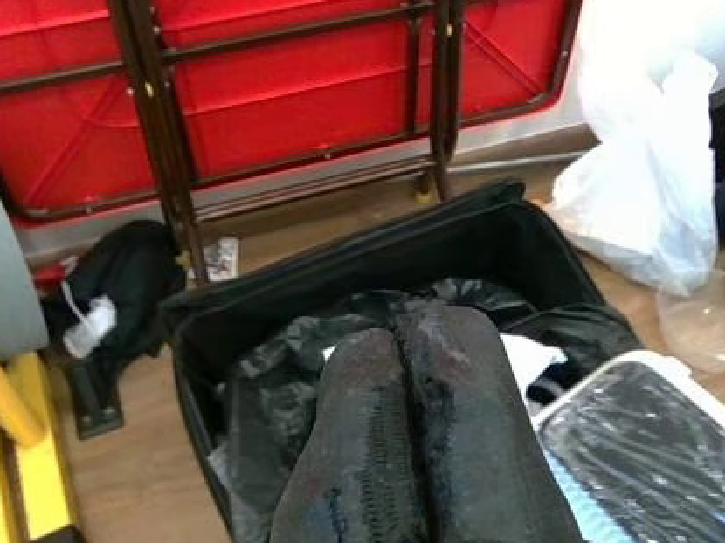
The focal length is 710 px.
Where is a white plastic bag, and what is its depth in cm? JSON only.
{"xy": [631, 203], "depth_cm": 113.0}
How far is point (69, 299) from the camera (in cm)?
106.8
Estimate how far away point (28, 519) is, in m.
0.880
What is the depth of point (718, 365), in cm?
105.4
